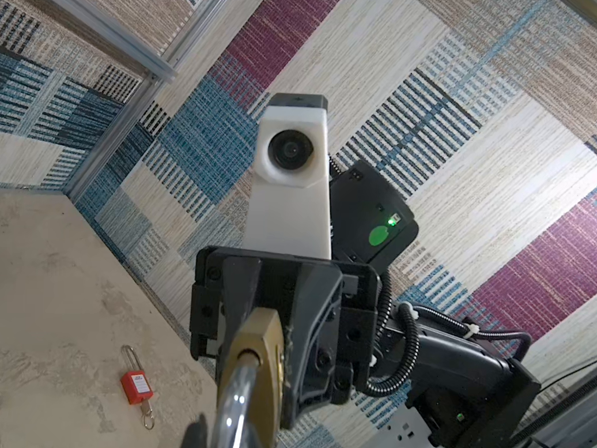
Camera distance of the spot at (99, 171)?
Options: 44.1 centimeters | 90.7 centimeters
90.7 centimeters
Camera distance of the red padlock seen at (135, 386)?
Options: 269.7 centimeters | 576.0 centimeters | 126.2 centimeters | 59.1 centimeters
59.1 centimeters
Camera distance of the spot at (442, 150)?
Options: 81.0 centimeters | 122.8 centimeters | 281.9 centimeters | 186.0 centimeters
81.0 centimeters
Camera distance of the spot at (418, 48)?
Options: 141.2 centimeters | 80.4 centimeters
80.4 centimeters
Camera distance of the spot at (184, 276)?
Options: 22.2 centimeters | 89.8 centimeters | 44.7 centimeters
89.8 centimeters
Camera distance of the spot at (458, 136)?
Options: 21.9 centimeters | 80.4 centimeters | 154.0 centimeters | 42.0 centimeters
80.4 centimeters
